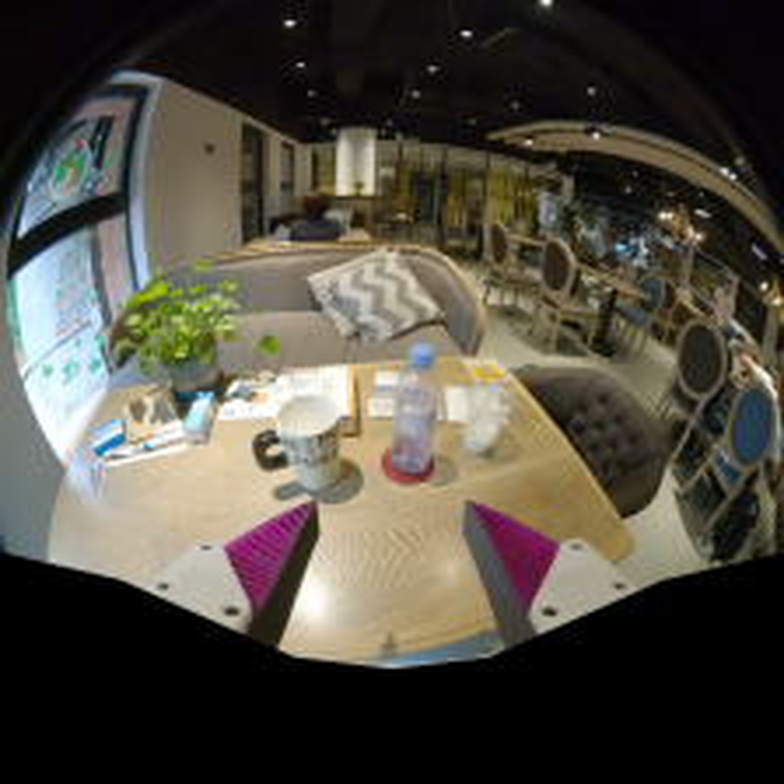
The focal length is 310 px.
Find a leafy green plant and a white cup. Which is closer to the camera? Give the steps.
Leafy green plant: at (166, 323), depth ≈ 46.4 cm
White cup: at (309, 460), depth ≈ 40.0 cm
Compare the depths: 40.0 < 46.4
Answer: white cup
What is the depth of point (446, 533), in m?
0.402
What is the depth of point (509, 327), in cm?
285.9
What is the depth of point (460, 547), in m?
0.384
